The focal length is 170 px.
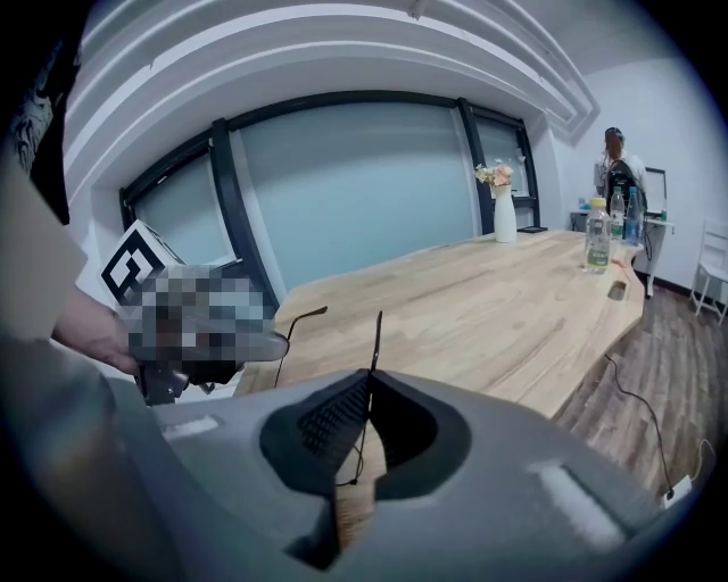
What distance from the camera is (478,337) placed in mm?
211

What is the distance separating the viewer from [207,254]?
0.865 meters

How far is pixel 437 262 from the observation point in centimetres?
57.5

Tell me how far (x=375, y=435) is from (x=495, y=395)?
123 mm

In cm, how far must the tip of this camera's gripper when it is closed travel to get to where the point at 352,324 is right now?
22.7

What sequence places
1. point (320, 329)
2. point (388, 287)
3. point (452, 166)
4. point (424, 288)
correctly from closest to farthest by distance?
point (320, 329) < point (424, 288) < point (388, 287) < point (452, 166)

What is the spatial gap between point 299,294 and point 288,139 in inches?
38.12

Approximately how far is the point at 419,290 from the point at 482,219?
4.207 feet

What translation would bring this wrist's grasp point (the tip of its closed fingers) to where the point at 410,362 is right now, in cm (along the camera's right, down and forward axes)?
(6.3, 4.4, 10.1)

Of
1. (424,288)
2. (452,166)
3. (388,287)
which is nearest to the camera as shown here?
(424,288)

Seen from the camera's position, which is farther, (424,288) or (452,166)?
(452,166)

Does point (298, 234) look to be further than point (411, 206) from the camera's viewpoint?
No

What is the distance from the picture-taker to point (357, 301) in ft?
1.403

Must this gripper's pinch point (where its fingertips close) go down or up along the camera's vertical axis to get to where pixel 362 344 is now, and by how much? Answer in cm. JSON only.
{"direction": "down", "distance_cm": 4.0}

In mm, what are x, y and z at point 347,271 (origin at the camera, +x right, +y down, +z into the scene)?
(-127, -104, 1123)

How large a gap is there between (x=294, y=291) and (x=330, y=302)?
11.54 inches

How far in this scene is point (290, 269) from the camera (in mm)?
1033

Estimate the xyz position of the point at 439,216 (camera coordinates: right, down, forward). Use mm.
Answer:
(539, -520, 1163)

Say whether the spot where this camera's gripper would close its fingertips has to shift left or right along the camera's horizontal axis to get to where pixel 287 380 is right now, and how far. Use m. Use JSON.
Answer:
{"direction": "left", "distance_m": 0.109}

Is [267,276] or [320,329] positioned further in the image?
[267,276]

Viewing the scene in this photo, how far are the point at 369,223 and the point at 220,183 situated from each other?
0.921m

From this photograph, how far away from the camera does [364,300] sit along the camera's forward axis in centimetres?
42.1

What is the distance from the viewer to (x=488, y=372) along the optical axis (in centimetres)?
15.6

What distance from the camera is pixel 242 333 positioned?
13.4 centimetres

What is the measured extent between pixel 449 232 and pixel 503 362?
1271 millimetres

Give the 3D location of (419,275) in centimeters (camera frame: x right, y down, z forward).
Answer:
(15.4, -3.3, 49.3)

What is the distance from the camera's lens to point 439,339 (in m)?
0.231
